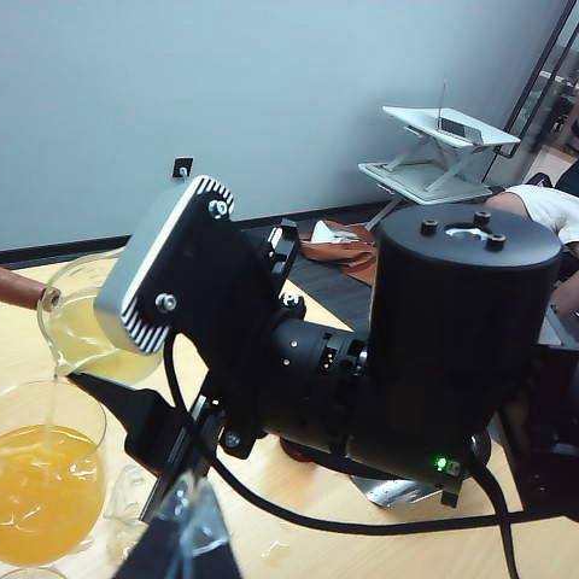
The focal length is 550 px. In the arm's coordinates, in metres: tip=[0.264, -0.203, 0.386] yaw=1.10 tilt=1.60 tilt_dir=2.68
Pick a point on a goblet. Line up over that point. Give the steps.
Goblet: at (36, 484)
Where the gripper would land: below the picture
Error right in the picture ≈ -0.071 m
Error up in the picture ≈ 0.139 m
Picture right, in the arm's axes = (cos(yaw), sin(yaw)) = (cos(1.10), sin(1.10)) = (0.454, 0.891)
Picture up, in the arm's axes = (-sin(yaw), cos(yaw)) = (-0.891, 0.454)
Move = error right · picture right + error up · picture up = -0.071 · (0.454, 0.891) + 0.139 · (-0.891, 0.454) = (-0.156, 0.000) m
Goal = tip + move = (0.264, -0.203) + (-0.156, 0.000) = (0.108, -0.203) m
Distance to move = √((-0.156)² + 0.000²) = 0.156 m
Lined up already (within 0.02 m)? 0.156 ≥ 0.02, so no
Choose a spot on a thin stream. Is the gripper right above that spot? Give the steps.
Thin stream: at (52, 405)
Where the gripper would land: below the picture
Error right in the picture ≈ -0.077 m
Error up in the picture ≈ 0.182 m
Picture right, in the arm's axes = (cos(yaw), sin(yaw)) = (cos(1.10), sin(1.10)) = (0.454, 0.891)
Picture up, in the arm's axes = (-sin(yaw), cos(yaw)) = (-0.891, 0.454)
Move = error right · picture right + error up · picture up = -0.077 · (0.454, 0.891) + 0.182 · (-0.891, 0.454) = (-0.197, 0.014) m
Goal = tip + move = (0.264, -0.203) + (-0.197, 0.014) = (0.067, -0.189) m
Distance to move = √((-0.197)² + 0.014²) = 0.197 m
Lined up (within 0.02 m)? 0.197 ≥ 0.02, so no
